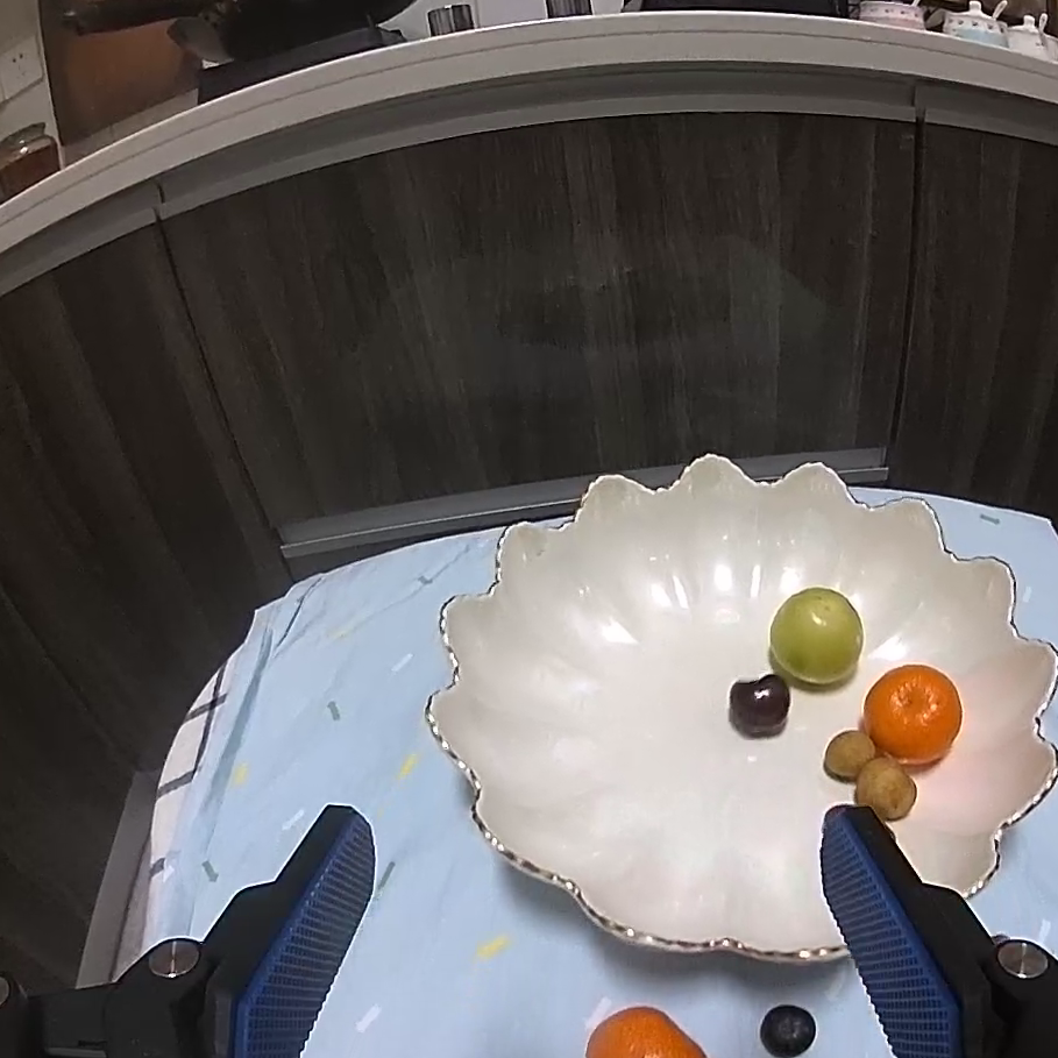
### Planning a pinch grasp: is the green plum @ <815, 643> narrower than the 22 mm finger gap? Format: JSON
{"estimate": false}

